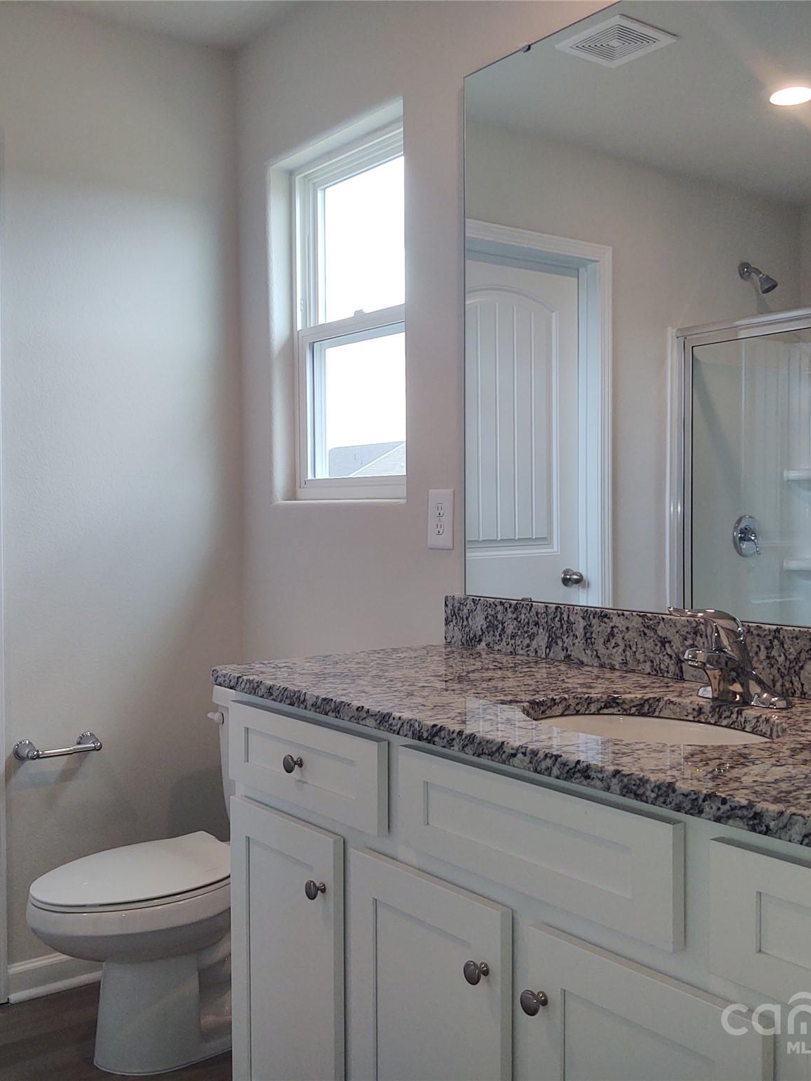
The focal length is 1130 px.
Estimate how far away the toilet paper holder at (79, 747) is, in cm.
277.6
